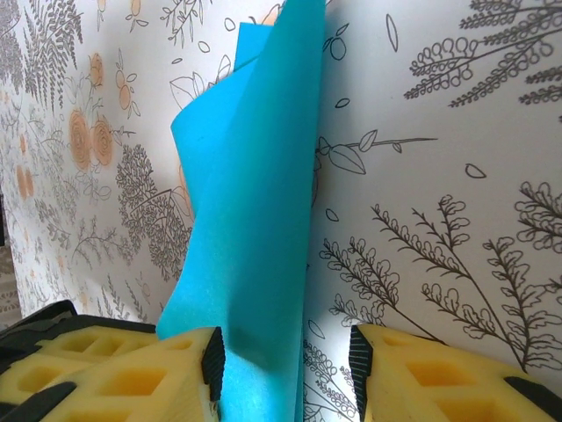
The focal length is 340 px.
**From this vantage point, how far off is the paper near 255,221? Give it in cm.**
8.2

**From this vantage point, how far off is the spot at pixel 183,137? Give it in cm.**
12.9

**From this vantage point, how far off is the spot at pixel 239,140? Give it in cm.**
8.2

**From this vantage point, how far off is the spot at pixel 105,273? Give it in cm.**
23.0

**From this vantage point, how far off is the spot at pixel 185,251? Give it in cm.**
15.3

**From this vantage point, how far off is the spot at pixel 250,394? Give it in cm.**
9.6

